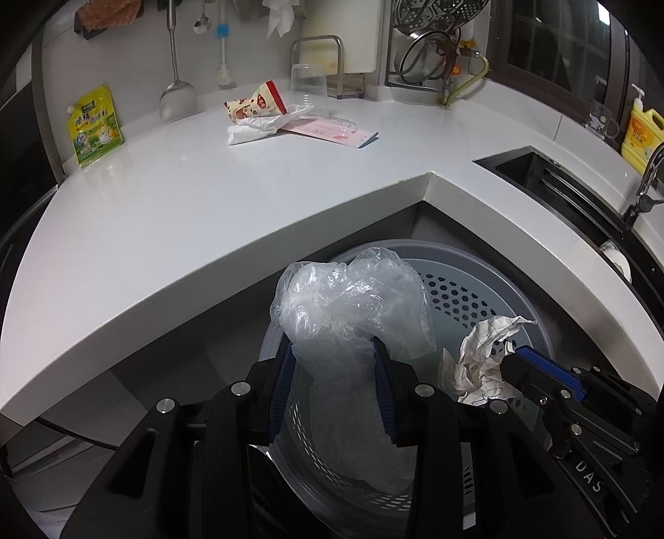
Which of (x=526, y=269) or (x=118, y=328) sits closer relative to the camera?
(x=118, y=328)

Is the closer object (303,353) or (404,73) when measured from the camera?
(303,353)

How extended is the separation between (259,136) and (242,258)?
20.2 cm

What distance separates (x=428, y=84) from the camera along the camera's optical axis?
0.53m

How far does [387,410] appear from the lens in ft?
0.25

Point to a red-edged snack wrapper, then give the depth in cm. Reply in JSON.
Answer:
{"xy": [257, 104], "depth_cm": 23.5}

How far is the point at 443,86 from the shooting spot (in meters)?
0.55

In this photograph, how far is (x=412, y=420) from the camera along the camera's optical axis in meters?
0.07

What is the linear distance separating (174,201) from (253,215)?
87 mm

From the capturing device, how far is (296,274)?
110mm

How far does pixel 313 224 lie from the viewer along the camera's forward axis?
0.17 meters

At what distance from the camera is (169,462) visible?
0.137 feet

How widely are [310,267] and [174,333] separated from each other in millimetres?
121

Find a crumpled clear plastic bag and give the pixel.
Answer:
(353, 307)

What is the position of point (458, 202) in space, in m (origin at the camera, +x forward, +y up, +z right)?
(0.222, 0.074, 0.126)

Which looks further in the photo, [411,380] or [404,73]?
[404,73]

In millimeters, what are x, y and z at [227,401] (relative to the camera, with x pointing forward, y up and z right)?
(69, -39, -33)

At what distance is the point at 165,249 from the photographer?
0.14 meters

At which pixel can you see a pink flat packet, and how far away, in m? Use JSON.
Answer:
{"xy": [332, 133], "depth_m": 0.277}

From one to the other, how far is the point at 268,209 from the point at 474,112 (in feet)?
2.51
